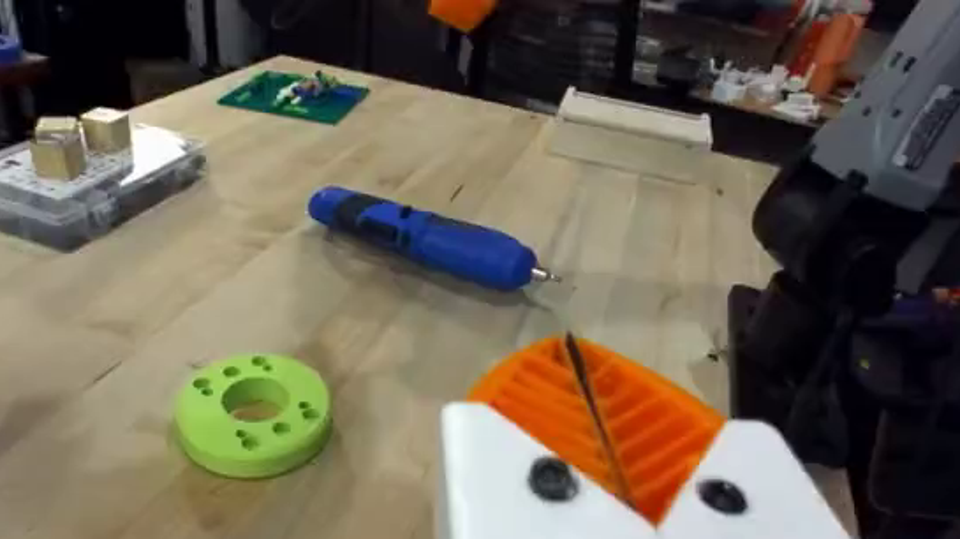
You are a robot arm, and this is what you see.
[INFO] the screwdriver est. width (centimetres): 4.4
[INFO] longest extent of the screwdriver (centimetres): 22.6
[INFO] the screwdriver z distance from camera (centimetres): 52.9
